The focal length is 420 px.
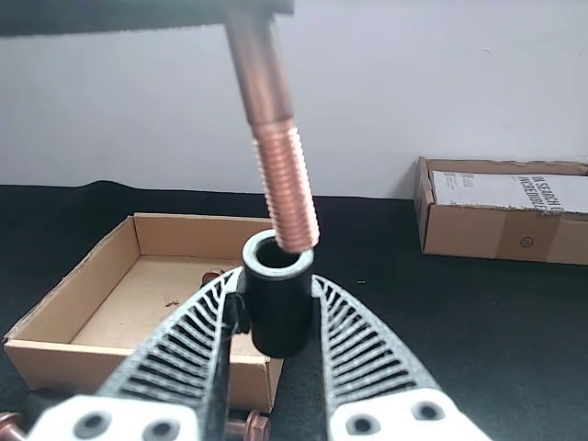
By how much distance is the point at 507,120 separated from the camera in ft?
1.367

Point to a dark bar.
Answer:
[139, 14]

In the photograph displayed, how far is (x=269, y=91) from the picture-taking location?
0.078 meters

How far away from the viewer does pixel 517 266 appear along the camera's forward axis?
35.9cm

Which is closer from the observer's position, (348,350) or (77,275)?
(348,350)

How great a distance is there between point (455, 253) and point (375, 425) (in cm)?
32.7

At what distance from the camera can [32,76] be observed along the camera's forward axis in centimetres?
46.4

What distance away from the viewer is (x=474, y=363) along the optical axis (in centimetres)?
27.2

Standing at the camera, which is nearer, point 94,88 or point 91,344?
point 91,344

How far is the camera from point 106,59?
1.457 ft

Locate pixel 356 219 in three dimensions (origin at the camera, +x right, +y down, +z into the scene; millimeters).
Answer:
(70, 5, 445)

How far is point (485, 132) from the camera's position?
1.400 feet

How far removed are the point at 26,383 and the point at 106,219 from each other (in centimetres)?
21.5

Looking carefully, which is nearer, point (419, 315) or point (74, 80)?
point (419, 315)

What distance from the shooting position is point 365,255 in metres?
0.384

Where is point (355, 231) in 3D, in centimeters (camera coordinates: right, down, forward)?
(6.6, 1.7, 42.4)

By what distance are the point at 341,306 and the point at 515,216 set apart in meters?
0.295

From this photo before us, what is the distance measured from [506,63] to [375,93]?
0.122 meters
